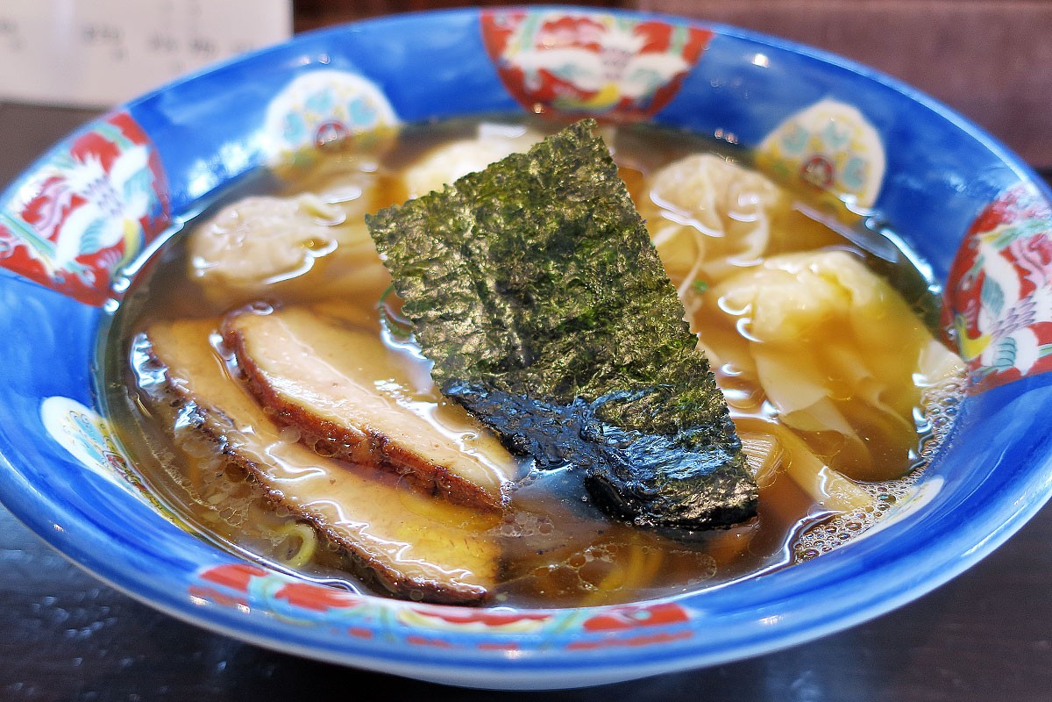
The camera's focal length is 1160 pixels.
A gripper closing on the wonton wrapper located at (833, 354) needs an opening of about 5.0 cm.
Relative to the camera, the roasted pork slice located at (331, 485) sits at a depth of 21.3 cm.
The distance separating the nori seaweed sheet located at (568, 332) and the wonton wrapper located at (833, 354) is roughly 7.1 cm.
